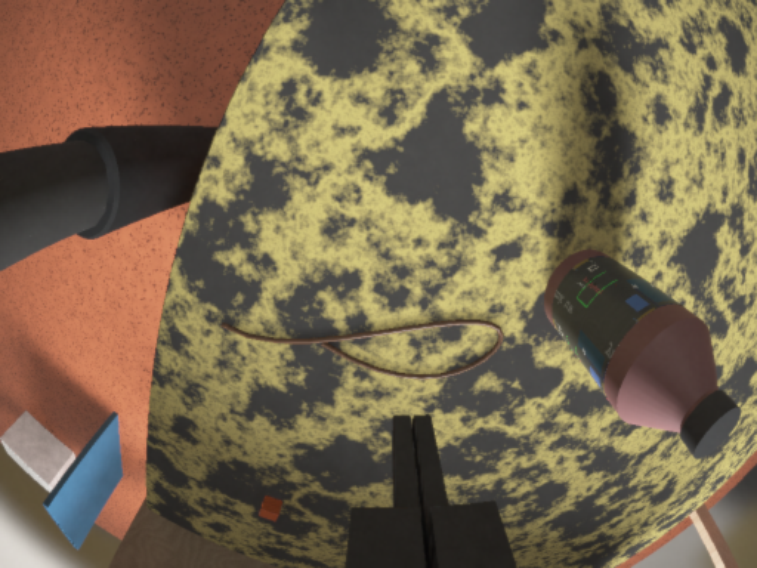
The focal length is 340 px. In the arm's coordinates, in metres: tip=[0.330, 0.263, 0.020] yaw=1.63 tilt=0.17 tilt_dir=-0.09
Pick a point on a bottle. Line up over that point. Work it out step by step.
Bottle: pixel (640, 349)
Spot straight below the gripper: (404, 304)
Gap right in the image ~ 0.107 m
Gap up in the image ~ 0.027 m, ignoring height (the point only appears below the landing spot because of the viewpoint)
Image right, in the arm's axes = (cos(yaw), sin(yaw)) = (cos(1.63), sin(1.63)) = (-0.059, 0.998)
Image up, in the arm's axes = (-sin(yaw), cos(yaw)) = (-0.998, -0.059)
Move = gap right * image right + gap up * image up = 0.107 * (-0.059, 0.998) + 0.027 * (-0.998, -0.059) = (-0.033, 0.105) m
Goal = tip + move = (0.330, 0.263) + (-0.033, 0.105) = (0.297, 0.368) m
Length of the move = sqrt((-0.033)**2 + 0.105**2) = 0.110 m
Lined up before the move (within 0.02 m)? 0.110 >= 0.02, so no
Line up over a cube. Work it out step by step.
Cube: pixel (271, 508)
Spot straight below the gripper: (404, 304)
Gap right in the image ~ -0.146 m
Gap up in the image ~ -0.262 m
Image right, in the arm's axes = (cos(yaw), sin(yaw)) = (cos(1.63), sin(1.63)) = (-0.059, 0.998)
Image up, in the arm's axes = (-sin(yaw), cos(yaw)) = (-0.998, -0.059)
Move = gap right * image right + gap up * image up = -0.146 * (-0.059, 0.998) + (-0.262) * (-0.998, -0.059) = (0.270, -0.130) m
Goal = tip + move = (0.330, 0.263) + (0.270, -0.130) = (0.600, 0.133) m
Length of the move = sqrt(0.270**2 + (-0.130)**2) = 0.300 m
Lined up before the move (within 0.02 m)? 0.300 >= 0.02, so no
